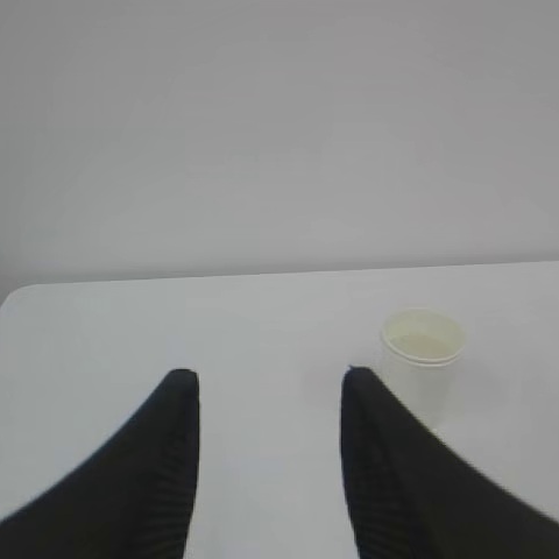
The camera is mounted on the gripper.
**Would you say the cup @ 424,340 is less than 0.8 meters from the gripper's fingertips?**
yes

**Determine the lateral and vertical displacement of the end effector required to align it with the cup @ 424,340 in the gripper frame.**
right 0.144 meters / down 0.180 meters

